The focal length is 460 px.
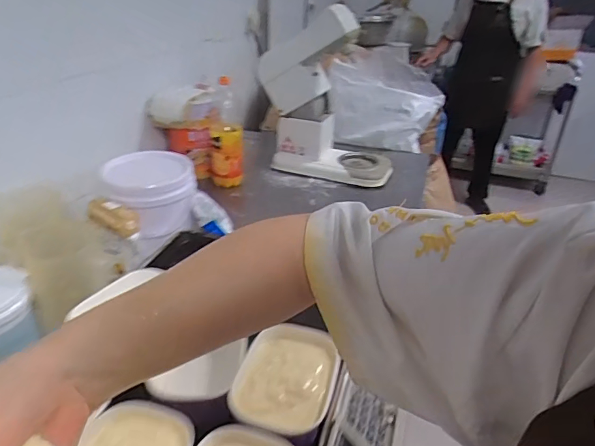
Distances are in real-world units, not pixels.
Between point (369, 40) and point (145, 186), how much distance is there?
177.6 cm

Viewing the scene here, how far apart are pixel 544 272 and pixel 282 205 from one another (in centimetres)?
116.9

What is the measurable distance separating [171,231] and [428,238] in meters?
0.87

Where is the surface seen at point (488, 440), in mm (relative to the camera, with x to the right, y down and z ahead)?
(128, 145, 309)

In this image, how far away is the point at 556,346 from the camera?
23.3 cm

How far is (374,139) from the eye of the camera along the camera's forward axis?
5.820 ft

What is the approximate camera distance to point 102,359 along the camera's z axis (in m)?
0.28

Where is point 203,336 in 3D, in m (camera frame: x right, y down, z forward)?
(-0.065, 0.079, 0.322)

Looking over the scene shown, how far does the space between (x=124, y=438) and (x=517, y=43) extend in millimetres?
2463

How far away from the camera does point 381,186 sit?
149.3cm

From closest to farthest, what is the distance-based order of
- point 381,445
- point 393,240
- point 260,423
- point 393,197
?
point 393,240 < point 260,423 < point 381,445 < point 393,197

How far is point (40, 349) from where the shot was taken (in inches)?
10.47

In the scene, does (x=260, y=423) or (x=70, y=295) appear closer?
(x=260, y=423)

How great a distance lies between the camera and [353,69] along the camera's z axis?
1655 mm

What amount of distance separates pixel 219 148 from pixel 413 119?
738mm

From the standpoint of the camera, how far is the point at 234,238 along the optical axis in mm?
354

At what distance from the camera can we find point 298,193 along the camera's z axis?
1.44 m

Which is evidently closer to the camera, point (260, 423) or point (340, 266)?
point (340, 266)

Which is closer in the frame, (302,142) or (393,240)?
(393,240)

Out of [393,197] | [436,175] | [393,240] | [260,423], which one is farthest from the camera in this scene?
[436,175]

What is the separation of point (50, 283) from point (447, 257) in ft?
2.37

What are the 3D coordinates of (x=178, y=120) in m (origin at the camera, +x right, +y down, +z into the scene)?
(-0.364, -0.312, 1.422)

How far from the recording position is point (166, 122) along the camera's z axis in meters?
1.42
